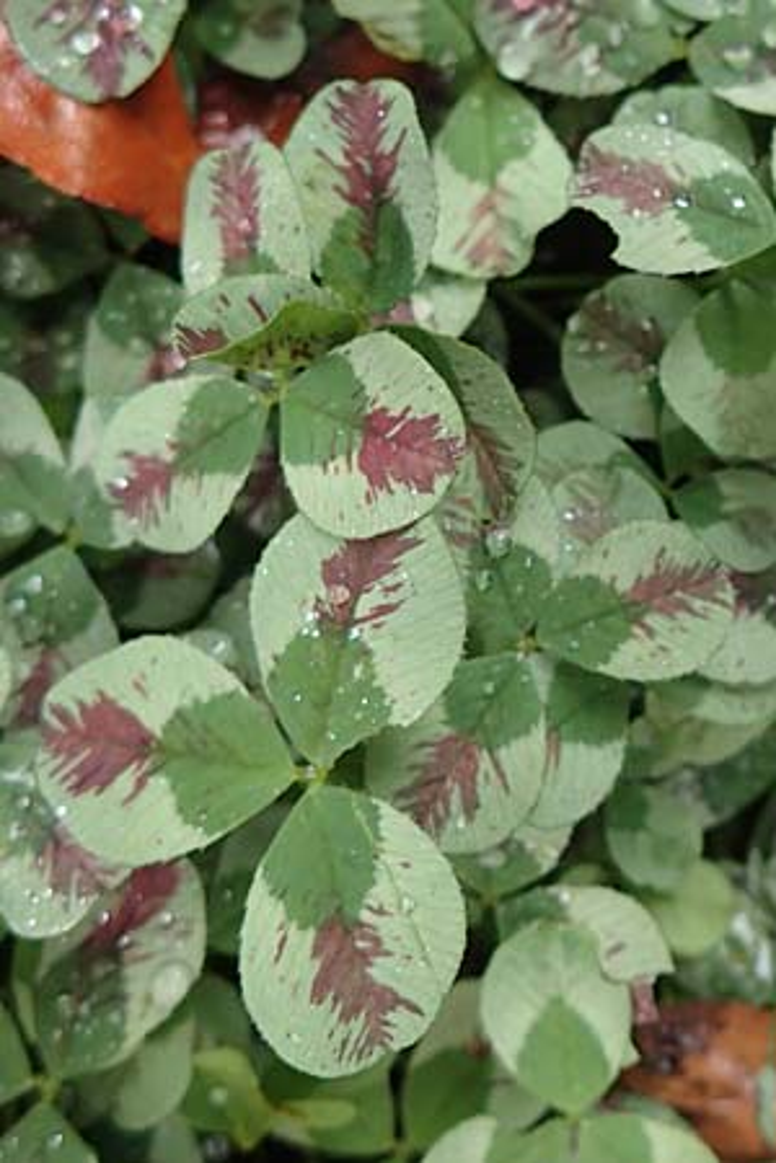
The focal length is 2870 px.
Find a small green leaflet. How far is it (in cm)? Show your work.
Pixel: (350, 934)
Edges: (329, 1076), (366, 797)
Span in pixels = sqrt((366 - 329)^2 + (1076 - 797)^2) = 281 px
Real span: about 1.9 cm
Distance from the camera = focal length * real span / span in pixels = 2870 * 1.9 / 281 = 19.4 cm
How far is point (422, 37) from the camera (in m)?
0.223
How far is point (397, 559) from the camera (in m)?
0.197
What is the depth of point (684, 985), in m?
0.240
